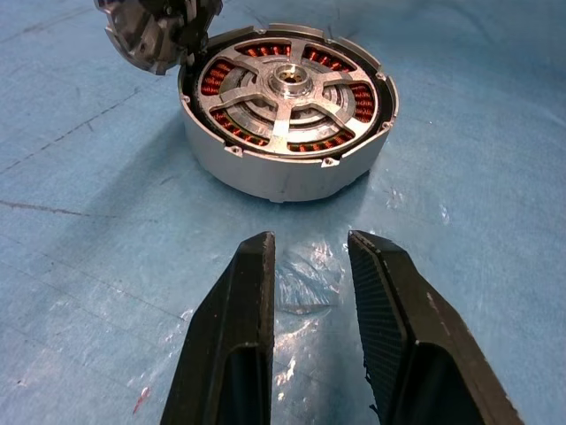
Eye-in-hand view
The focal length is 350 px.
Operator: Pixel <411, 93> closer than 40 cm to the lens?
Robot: Yes
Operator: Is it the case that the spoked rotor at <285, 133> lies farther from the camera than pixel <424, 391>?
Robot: Yes
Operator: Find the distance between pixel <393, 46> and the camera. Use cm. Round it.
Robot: 24 cm
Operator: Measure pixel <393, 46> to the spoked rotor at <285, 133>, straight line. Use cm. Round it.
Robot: 16 cm
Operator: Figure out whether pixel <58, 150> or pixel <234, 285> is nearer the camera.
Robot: Pixel <234, 285>
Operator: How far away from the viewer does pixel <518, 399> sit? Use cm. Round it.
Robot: 12 cm
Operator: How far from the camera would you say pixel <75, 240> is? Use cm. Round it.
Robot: 13 cm
